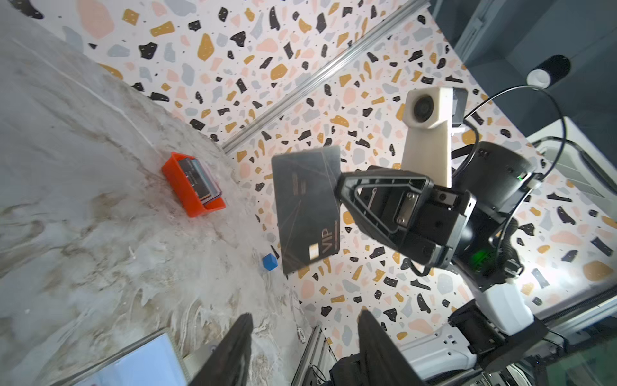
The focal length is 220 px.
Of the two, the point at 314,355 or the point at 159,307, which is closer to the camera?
the point at 159,307

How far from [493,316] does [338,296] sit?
1.701ft

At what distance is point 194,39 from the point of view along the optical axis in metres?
0.522

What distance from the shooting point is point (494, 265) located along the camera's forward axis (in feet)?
0.808

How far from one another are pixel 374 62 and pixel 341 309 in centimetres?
86.0

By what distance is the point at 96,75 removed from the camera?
415 mm

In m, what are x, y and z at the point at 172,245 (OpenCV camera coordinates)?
(-0.218, 0.066, 0.358)

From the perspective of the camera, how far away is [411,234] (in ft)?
0.623

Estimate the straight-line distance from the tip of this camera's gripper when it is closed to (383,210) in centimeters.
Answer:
13.7

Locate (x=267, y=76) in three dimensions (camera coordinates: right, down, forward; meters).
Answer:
(-0.123, -0.392, 0.723)

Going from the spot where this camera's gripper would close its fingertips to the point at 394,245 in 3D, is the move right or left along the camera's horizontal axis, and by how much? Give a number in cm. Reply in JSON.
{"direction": "right", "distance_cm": 7.9}

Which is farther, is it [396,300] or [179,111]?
[396,300]

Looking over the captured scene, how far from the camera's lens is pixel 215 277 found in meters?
0.411

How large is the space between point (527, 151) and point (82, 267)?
1.120m

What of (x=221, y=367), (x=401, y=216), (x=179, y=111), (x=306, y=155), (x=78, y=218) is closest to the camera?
(x=221, y=367)

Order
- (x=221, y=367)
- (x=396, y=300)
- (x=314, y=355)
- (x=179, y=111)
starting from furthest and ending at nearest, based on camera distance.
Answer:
(x=396, y=300), (x=179, y=111), (x=314, y=355), (x=221, y=367)

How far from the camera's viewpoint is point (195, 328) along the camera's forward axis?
31.3cm

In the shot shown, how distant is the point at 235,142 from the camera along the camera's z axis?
87.9cm

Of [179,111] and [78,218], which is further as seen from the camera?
[179,111]

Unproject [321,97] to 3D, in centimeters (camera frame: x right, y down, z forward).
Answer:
(6.6, -38.5, 85.0)

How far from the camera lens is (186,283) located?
13.43 inches

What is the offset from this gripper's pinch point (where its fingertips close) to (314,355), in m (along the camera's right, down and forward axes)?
(0.029, 0.344, 0.506)

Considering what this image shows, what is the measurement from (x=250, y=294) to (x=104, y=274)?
28.8 cm

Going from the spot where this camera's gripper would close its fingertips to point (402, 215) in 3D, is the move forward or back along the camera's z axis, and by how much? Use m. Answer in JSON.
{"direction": "forward", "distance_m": 0.099}

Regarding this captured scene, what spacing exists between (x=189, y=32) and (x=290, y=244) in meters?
0.586

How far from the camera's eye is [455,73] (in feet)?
2.592

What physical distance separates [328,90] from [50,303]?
2.880 ft
